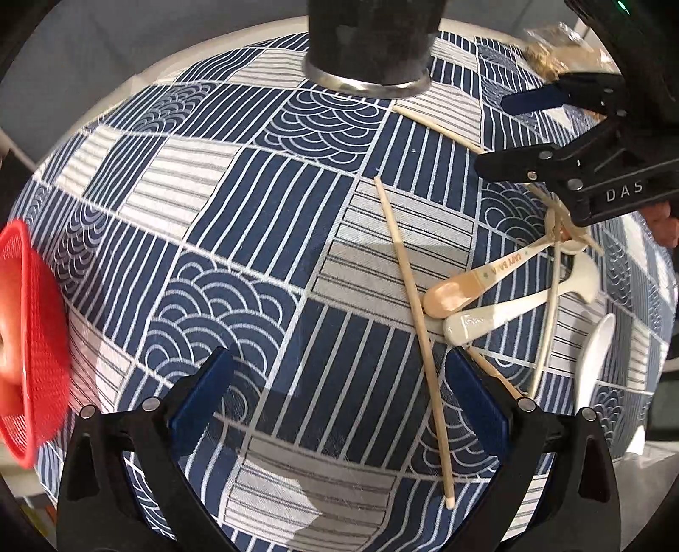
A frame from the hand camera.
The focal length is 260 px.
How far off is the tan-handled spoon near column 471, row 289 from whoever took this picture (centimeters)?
Roughly 11.8 cm.
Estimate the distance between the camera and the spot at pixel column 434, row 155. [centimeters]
Roughly 15.2 cm.
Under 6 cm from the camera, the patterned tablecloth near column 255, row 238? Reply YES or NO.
NO.
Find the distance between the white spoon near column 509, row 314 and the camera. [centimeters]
Roughly 12.1 cm.
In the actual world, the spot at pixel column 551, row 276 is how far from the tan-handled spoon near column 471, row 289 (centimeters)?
Roughly 7.8 cm.
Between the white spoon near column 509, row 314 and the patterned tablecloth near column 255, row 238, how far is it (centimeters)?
Roughly 14.4 cm.
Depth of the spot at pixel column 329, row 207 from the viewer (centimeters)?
Roughly 13.6 cm.
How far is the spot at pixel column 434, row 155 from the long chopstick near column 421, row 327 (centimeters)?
Roughly 11.2 cm.
